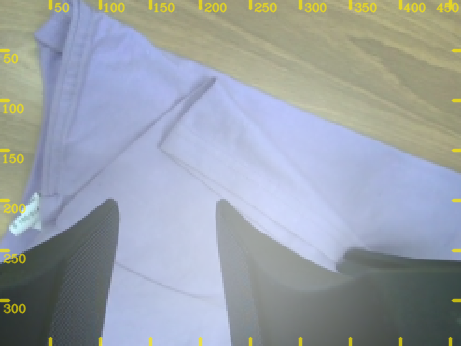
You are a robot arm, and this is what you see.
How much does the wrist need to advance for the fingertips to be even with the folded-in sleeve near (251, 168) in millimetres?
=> ~67 mm
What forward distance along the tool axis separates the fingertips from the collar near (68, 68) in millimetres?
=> ~87 mm
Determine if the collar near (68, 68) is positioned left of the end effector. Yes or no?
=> yes
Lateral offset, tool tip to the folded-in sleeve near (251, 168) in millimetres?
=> 53 mm right
